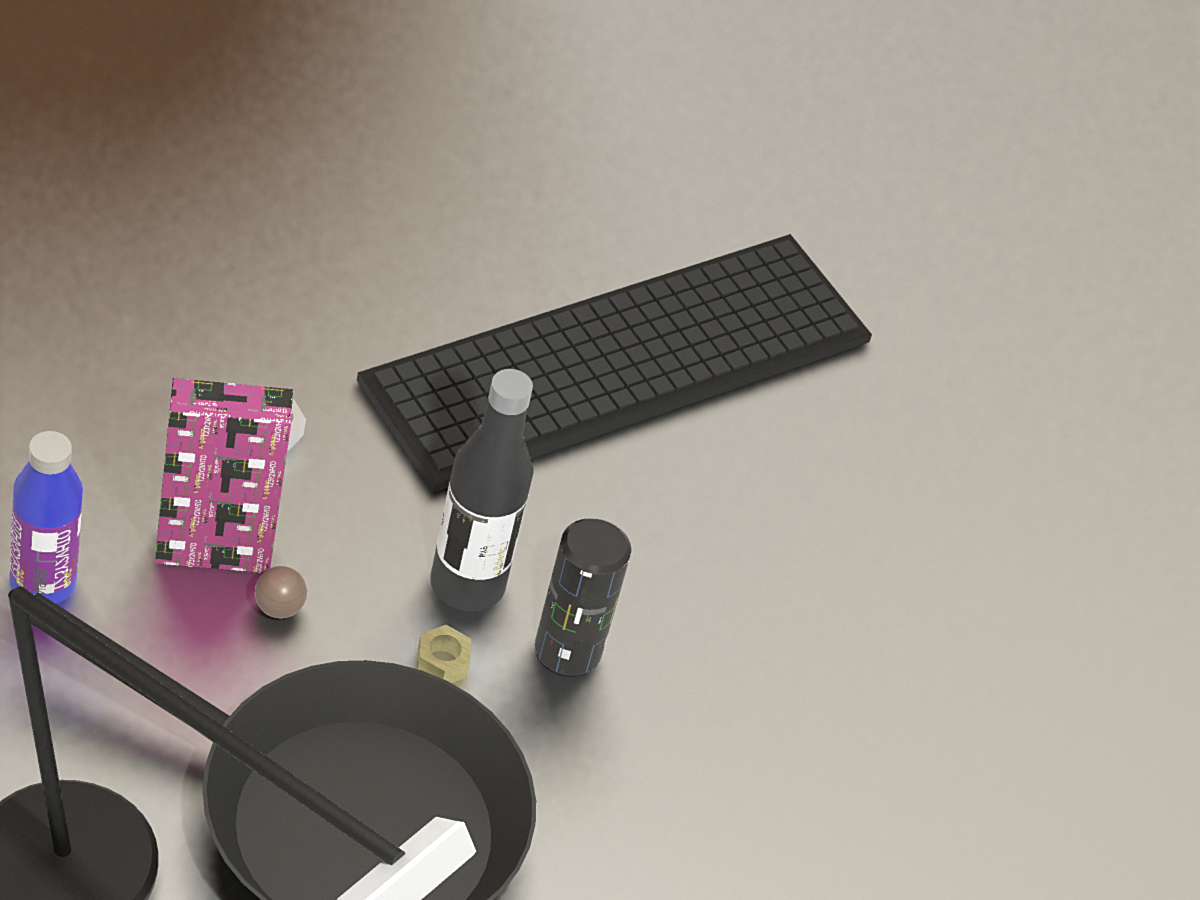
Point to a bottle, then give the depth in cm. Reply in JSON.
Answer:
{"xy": [486, 501], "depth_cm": 225.5}

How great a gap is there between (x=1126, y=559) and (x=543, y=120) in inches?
26.06

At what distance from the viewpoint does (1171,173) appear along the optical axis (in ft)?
9.31

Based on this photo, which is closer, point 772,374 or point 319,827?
point 319,827

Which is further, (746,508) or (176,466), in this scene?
(746,508)

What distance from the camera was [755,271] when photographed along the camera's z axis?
2.63 meters

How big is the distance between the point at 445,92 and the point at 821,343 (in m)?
0.43

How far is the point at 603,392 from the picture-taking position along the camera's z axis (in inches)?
98.68

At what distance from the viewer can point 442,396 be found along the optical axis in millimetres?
2473

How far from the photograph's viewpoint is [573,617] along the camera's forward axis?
2272mm

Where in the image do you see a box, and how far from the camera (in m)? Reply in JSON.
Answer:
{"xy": [223, 474], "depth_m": 2.254}

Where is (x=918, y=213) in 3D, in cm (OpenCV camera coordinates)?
(28.8, -21.4, 274.1)

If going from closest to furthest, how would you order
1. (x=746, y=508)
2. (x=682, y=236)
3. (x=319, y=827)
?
(x=319, y=827), (x=746, y=508), (x=682, y=236)

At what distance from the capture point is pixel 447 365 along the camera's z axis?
2496 mm

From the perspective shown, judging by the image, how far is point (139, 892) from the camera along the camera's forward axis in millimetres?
2119

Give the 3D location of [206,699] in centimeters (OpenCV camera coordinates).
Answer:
(-29.3, 18.5, 225.7)

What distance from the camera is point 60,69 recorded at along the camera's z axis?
2.67 metres

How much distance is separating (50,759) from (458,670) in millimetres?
356

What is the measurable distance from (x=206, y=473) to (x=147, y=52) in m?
0.60
